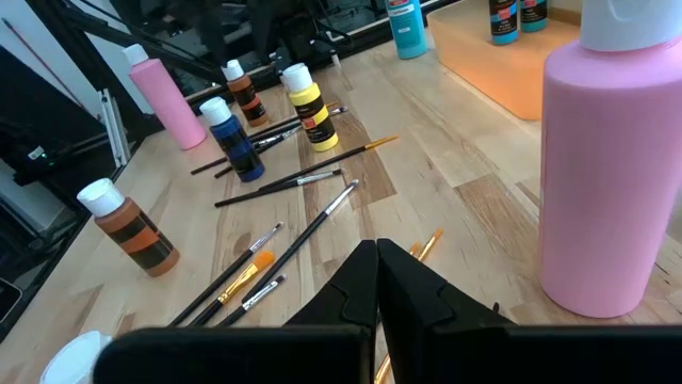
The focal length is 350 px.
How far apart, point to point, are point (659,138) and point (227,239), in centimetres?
33 cm
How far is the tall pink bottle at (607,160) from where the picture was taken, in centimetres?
13 cm
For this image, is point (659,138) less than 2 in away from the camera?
no
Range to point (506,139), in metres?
0.33 m
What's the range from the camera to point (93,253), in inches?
16 in
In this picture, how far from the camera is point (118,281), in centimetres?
35 cm
